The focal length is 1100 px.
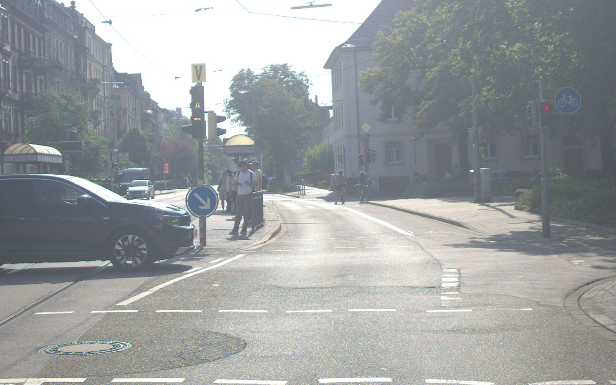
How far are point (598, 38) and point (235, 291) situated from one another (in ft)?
54.9

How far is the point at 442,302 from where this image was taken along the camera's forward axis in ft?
41.7

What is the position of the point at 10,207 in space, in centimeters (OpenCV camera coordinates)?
(-462, 29, 1717)

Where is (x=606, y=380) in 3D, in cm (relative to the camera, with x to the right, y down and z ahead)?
(218, 139, 798)

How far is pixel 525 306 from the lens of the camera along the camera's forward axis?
12.2 metres

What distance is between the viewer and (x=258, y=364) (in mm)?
8619

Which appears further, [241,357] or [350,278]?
[350,278]

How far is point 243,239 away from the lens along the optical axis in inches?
963

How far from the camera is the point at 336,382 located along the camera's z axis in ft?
25.7

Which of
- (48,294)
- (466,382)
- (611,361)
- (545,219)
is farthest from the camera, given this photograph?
(545,219)

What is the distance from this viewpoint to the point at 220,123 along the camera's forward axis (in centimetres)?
2261

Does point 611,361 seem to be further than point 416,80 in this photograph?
No

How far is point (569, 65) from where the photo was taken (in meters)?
28.8

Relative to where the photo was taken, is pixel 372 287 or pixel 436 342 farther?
pixel 372 287

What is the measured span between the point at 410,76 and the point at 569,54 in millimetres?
40714

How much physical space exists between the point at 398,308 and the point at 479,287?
83.1 inches

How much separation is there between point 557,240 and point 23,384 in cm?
1739

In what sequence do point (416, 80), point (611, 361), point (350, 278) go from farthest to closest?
1. point (416, 80)
2. point (350, 278)
3. point (611, 361)

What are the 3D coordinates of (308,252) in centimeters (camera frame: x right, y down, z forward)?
(5, 121, 2107)

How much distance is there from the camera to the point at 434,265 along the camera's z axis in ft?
57.1

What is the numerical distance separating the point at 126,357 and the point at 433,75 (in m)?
62.0

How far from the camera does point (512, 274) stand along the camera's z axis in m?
15.7

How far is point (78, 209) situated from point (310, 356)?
912 centimetres
